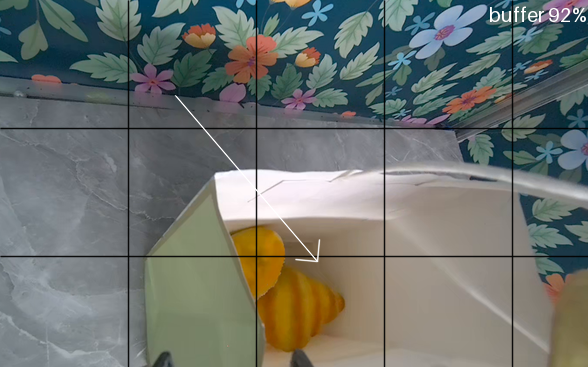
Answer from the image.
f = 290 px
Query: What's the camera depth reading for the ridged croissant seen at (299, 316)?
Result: Approximately 11.2 inches.
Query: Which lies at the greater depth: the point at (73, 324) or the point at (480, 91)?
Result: The farther one is the point at (480, 91).
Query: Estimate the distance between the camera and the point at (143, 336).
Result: Depth: 11.5 inches.
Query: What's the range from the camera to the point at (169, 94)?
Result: Depth: 16.4 inches.
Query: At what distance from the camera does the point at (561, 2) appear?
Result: It's roughly 19.0 inches from the lens.
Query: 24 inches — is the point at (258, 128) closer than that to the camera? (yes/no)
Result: yes
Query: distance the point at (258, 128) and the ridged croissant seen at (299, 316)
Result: I'd say 11.0 inches.
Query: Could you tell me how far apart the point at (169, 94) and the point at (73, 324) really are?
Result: The distance is about 12.2 inches.
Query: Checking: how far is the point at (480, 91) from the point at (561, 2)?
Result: Looks like 7.9 inches.
